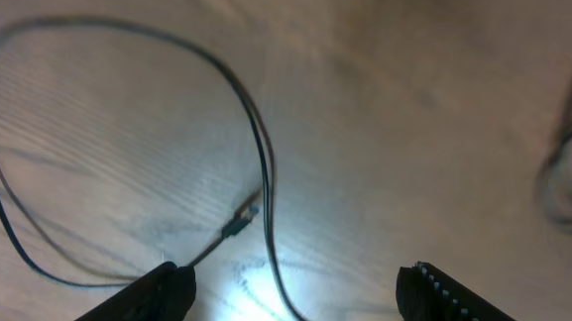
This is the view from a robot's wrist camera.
How far off is pixel column 45, row 212 from pixel column 28, row 149?
(A) 0.113 m
(B) 0.063 m
(C) 0.019 m
(D) 0.035 m
(B) 0.063 m
How far off is pixel column 223, row 82 from pixel column 465, row 233?
(A) 0.264 m
(B) 0.510 m
(A) 0.264 m
How far off is pixel column 514, row 249 from pixel column 176, row 53?
(A) 0.919 m
(B) 0.576 m
(C) 0.361 m
(C) 0.361 m
does pixel column 45, row 212 sit further than 0.6 m away from the lens
(A) No
(B) Yes
(A) No
If I'm looking through this camera, how far away is pixel column 176, row 53?
(A) 0.287 m
(B) 0.446 m
(A) 0.287 m
